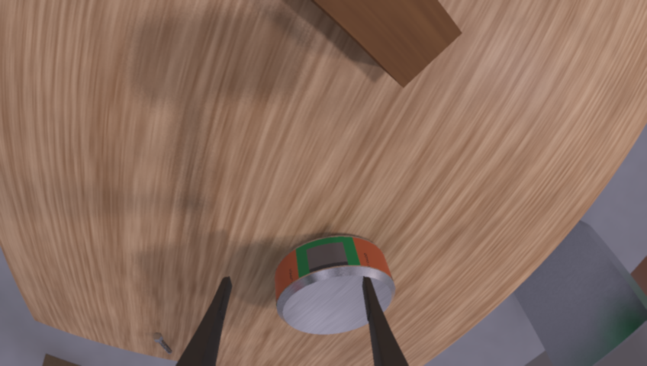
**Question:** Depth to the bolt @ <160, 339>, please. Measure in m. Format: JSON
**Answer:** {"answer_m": 0.264}

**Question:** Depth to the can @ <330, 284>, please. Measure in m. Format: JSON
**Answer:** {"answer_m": 0.192}

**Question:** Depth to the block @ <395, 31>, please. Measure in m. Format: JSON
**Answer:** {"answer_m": 0.112}

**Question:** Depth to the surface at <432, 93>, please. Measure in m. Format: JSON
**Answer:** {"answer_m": 0.164}

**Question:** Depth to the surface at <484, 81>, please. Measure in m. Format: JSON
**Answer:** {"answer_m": 0.163}

